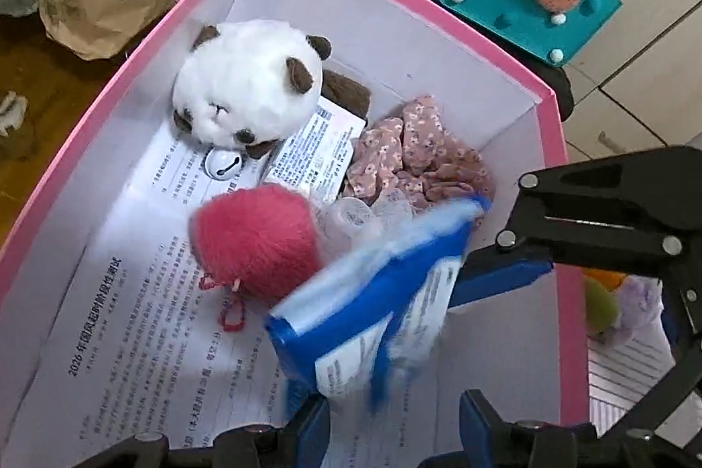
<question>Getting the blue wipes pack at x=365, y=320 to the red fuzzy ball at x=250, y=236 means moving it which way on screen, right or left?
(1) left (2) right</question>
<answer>(1)</answer>
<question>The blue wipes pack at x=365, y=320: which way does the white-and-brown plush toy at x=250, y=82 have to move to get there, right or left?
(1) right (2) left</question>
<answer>(1)</answer>
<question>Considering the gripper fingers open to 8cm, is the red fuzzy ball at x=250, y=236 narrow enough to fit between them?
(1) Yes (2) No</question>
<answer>(1)</answer>
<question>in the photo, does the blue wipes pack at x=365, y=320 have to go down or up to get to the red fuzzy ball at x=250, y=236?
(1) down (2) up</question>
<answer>(2)</answer>
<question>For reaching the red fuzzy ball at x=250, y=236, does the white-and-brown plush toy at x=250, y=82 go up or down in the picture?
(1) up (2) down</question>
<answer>(2)</answer>
